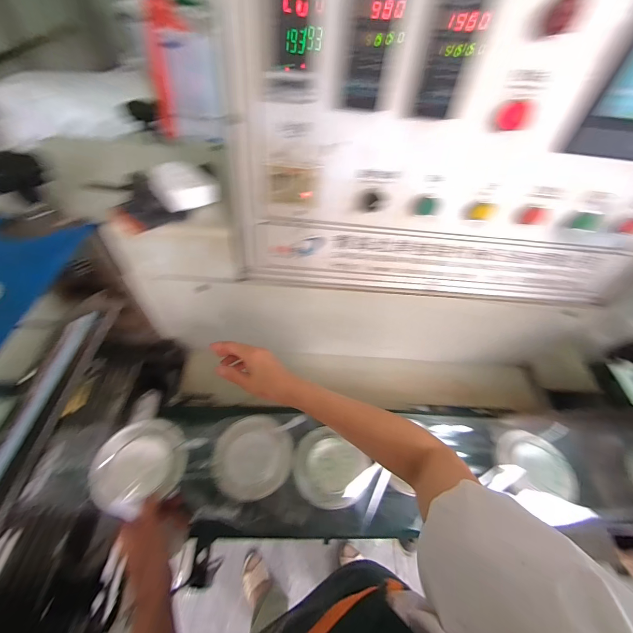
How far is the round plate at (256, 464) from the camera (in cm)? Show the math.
Edge pixels: (250, 415), (250, 502)
Physical size ≈ 13.3 cm
Size in the image = 502 - 415 = 87 px
Focal length ≈ 290 px
Depth = focal length · physical size / size in the image = 290 · 13.3 / 87 = 44.3 cm
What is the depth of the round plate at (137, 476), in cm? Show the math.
Edge pixels: (133, 422), (133, 520)
Physical size ≈ 14.1 cm
Size in the image = 520 - 422 = 98 px
Depth = focal length · physical size / size in the image = 290 · 14.1 / 98 = 41.7 cm
